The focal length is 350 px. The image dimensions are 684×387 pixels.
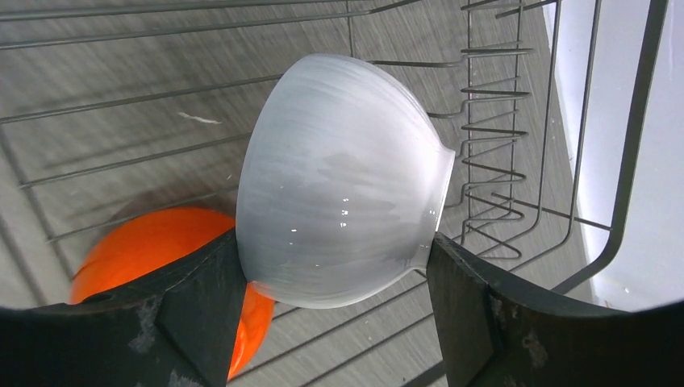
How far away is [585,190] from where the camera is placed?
47.1 cm

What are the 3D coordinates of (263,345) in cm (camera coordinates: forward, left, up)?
(28.4, 6.6, -12.3)

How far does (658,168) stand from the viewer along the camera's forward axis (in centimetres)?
38.2

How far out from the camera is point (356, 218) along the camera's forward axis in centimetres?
11.6

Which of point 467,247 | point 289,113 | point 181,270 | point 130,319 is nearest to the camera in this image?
point 130,319

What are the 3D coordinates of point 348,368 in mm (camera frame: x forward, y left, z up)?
(343, -5, -172)

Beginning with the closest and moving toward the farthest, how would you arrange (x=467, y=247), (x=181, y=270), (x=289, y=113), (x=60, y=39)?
(x=181, y=270) → (x=289, y=113) → (x=60, y=39) → (x=467, y=247)

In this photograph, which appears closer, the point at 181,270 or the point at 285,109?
the point at 181,270

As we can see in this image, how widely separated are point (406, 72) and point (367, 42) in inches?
1.69

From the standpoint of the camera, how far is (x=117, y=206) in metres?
0.205

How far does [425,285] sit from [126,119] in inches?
11.88

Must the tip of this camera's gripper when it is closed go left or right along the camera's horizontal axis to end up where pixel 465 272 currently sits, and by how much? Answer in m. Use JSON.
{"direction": "right", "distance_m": 0.037}

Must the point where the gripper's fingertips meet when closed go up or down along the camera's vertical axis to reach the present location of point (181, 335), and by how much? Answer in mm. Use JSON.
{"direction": "down", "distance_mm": 17}

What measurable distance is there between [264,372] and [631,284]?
557 mm

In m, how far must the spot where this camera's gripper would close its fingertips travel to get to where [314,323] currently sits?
0.184

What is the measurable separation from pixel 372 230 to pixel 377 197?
1.2 centimetres

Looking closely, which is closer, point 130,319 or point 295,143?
point 130,319

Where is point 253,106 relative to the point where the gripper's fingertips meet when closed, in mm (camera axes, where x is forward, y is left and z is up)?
(78, 56, 74)

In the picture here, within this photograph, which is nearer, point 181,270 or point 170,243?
point 181,270

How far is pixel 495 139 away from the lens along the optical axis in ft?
1.060

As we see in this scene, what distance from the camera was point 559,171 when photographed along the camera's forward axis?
1.418 ft

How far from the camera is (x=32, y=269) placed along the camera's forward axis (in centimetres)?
19.3

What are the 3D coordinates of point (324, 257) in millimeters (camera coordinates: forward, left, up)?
(117, 6, -21)

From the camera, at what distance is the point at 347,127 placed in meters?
0.115

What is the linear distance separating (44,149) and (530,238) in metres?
0.480

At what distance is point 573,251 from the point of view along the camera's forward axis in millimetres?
514

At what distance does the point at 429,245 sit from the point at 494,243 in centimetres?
31.3
